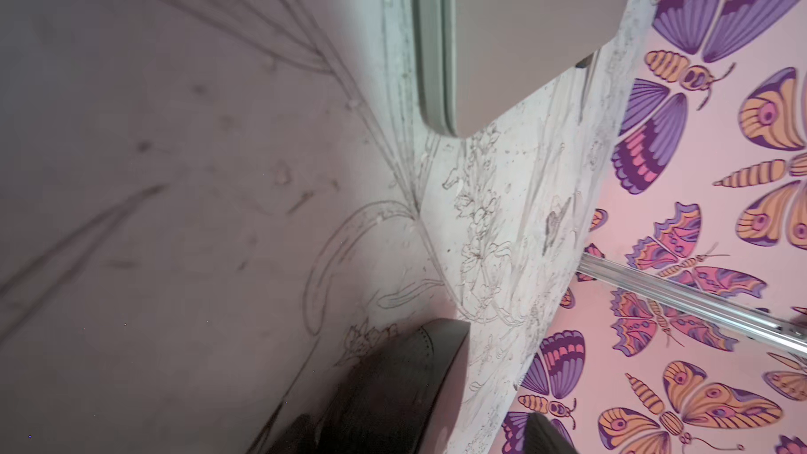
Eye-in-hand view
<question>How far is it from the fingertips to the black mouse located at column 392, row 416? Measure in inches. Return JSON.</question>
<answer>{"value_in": 0.5}</answer>
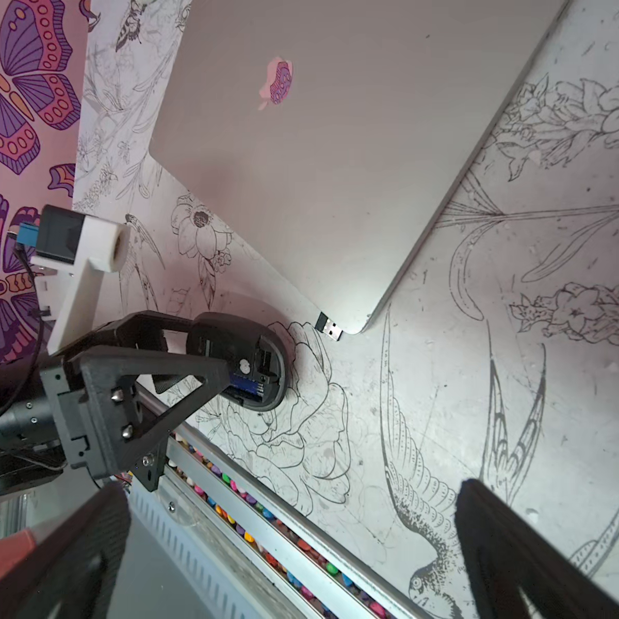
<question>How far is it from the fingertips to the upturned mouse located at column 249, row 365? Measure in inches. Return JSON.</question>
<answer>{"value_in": 6.2}</answer>
